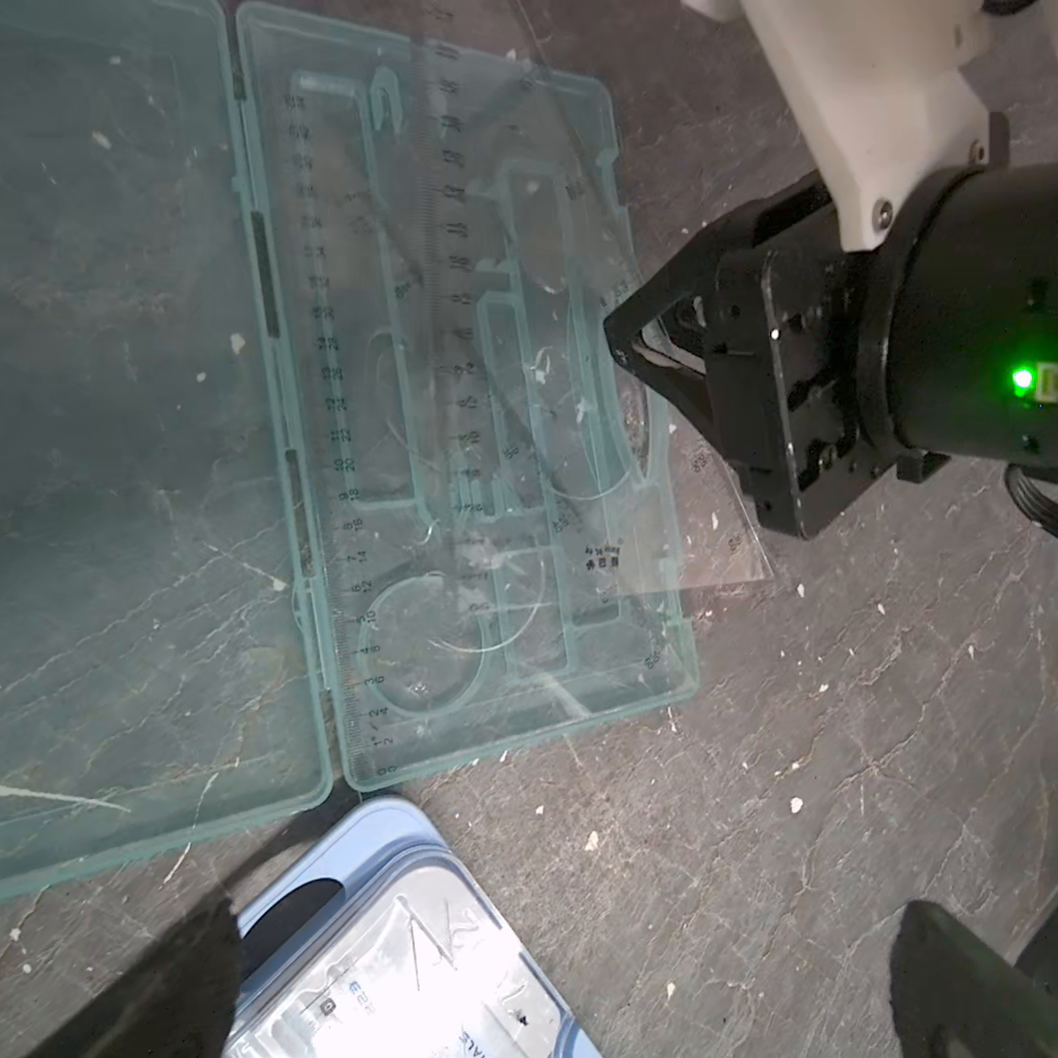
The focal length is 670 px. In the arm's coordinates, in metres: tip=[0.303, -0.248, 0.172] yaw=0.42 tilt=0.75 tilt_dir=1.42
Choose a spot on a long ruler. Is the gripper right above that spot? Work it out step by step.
Long ruler: pixel (336, 417)
Spot straight below the gripper: (371, 797)
Gap right in the picture ≈ -0.016 m
Gap up in the picture ≈ 0.122 m
Picture right, in the arm's axes = (cos(yaw), sin(yaw)) = (cos(0.42), sin(0.42)) = (0.913, 0.408)
Picture up, in the arm's axes = (-sin(yaw), cos(yaw)) = (-0.408, 0.913)
Move = gap right * picture right + gap up * picture up = -0.016 * (0.913, 0.408) + 0.122 * (-0.408, 0.913) = (-0.064, 0.105) m
New position = tip + move = (0.303, -0.248) + (-0.064, 0.105) = (0.239, -0.143) m
Length of the move = sqrt((-0.064)^2 + 0.105^2) = 0.123 m
Lined up (within 0.02 m)? 0.123 >= 0.02, so no
